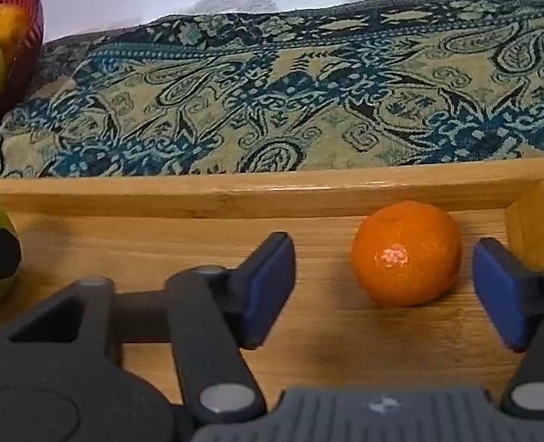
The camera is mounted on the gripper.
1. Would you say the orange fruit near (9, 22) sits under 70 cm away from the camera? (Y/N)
Y
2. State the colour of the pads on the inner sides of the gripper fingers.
Dark blue
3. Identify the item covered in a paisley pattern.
It is a patterned cloth.
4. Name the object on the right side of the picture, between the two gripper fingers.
It is a round orange citrus fruit, like a mandarin.
